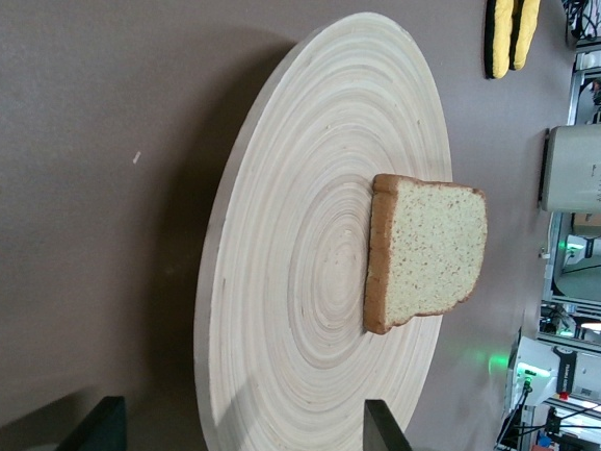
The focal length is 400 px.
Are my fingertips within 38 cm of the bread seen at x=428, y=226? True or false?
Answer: True.
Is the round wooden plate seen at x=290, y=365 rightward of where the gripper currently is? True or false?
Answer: True.
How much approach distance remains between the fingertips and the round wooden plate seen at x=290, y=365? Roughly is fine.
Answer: 7 cm ahead.
